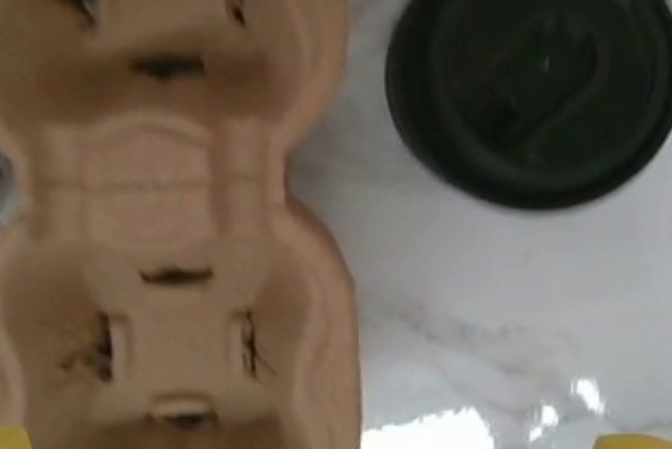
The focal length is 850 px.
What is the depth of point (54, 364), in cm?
23.6
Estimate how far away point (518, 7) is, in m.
0.251
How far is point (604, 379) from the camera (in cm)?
29.8
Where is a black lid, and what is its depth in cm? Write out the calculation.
Position in the image: (537, 52)
Edge pixels: (410, 5), (667, 134)
Apparent size = sqrt((667 - 410)^2 + (134 - 5)^2) = 288 px
True size ≈ 8.6 cm
Depth = focal length * true size / apparent size = 850 * 8.6 / 288 = 25.4 cm
